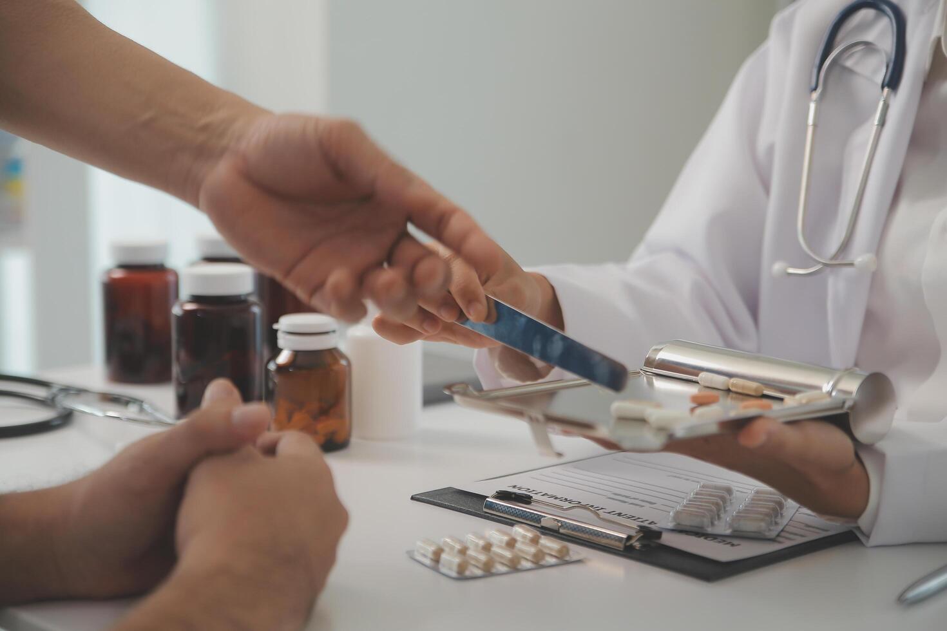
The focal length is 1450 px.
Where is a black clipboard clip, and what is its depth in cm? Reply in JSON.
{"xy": [566, 524], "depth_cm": 81.4}
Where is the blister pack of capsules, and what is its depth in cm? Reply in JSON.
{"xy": [493, 552], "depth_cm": 77.4}
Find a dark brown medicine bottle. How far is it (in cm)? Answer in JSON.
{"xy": [216, 333], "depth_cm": 110.2}
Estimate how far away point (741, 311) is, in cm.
119.1
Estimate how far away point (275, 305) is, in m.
1.30
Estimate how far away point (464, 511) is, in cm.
85.2
